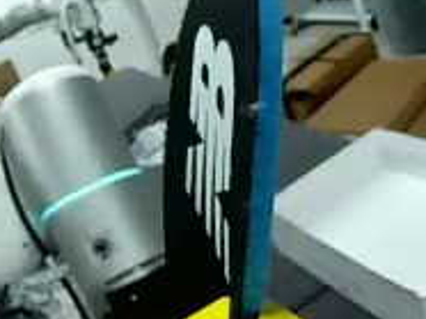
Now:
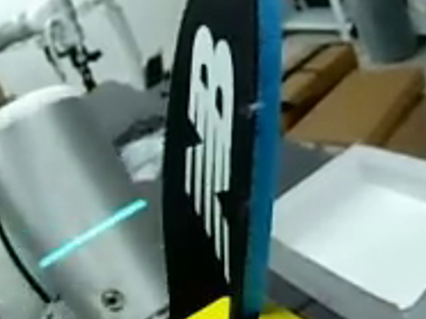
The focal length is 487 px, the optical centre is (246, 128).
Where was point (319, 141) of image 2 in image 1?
[336, 129]
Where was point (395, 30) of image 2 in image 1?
[415, 22]
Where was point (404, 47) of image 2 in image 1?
[424, 38]
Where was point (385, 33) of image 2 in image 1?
[405, 24]
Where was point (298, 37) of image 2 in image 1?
[317, 28]
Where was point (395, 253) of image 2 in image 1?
[413, 240]
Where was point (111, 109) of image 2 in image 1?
[126, 94]
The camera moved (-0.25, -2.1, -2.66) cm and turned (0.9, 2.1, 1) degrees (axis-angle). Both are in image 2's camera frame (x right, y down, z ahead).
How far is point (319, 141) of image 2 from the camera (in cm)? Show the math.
In image 1: (336, 129)
Lens distortion: small
With the camera's turn undone = (336, 129) rotated by (-0.9, -2.1, -1) degrees = (318, 135)
Shift in y = 135 - 141 = -6 px, too small to triangulate
Depth ≈ 212.2 cm
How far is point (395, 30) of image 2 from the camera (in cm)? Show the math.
In image 1: (415, 22)
Lens distortion: too large to triangulate
Depth ≈ 355.9 cm
